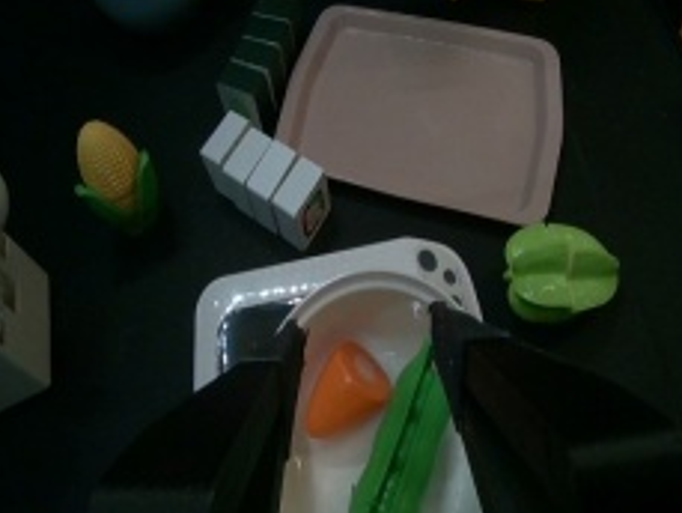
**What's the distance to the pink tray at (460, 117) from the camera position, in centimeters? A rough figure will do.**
37 cm

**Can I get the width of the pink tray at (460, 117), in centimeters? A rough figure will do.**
14 cm

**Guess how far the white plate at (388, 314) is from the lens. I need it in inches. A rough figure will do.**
10 in

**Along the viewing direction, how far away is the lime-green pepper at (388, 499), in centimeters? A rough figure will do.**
22 cm

